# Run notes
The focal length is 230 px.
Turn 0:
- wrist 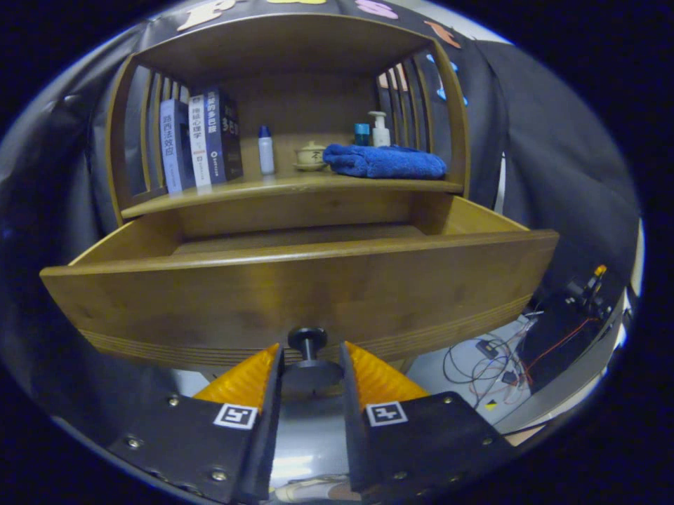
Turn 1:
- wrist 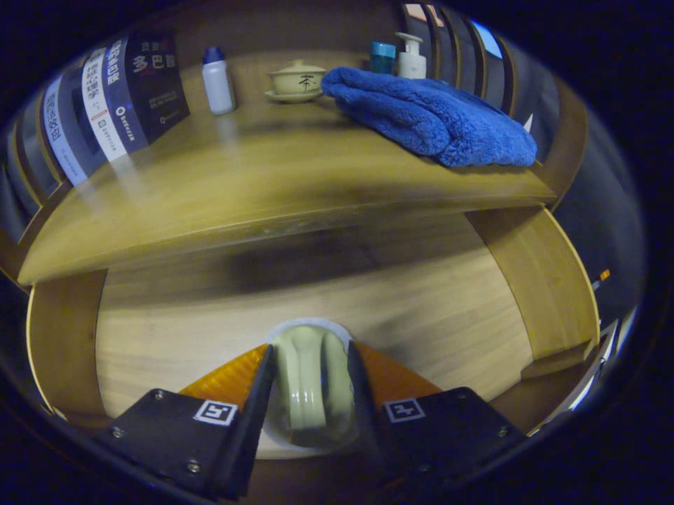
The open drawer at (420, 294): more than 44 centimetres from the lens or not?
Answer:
no
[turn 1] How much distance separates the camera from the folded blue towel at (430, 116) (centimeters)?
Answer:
roughly 10.4 centimetres
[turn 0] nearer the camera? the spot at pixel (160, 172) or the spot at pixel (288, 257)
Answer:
the spot at pixel (288, 257)
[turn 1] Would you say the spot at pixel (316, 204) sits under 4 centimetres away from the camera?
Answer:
no
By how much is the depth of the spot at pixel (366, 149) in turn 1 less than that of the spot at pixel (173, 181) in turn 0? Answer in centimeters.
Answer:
21.8 centimetres
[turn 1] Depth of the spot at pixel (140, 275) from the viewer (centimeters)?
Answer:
roughly 19.6 centimetres
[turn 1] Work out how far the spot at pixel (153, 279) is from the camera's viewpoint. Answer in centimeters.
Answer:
roughly 19.5 centimetres
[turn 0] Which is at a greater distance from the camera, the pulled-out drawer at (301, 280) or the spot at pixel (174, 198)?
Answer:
the spot at pixel (174, 198)
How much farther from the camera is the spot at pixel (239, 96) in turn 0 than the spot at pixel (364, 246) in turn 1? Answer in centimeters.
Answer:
20.5 centimetres
